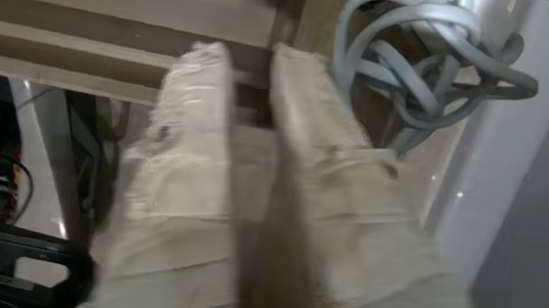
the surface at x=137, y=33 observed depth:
0.83 m
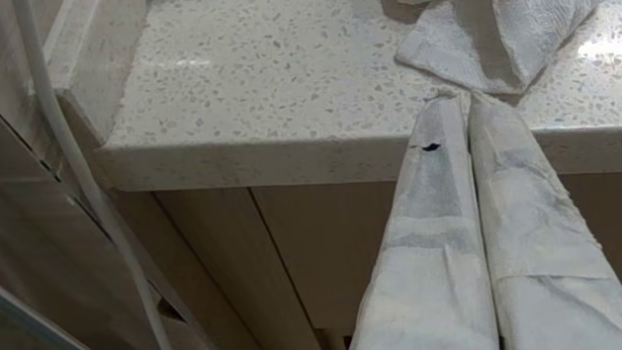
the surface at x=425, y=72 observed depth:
0.32 m
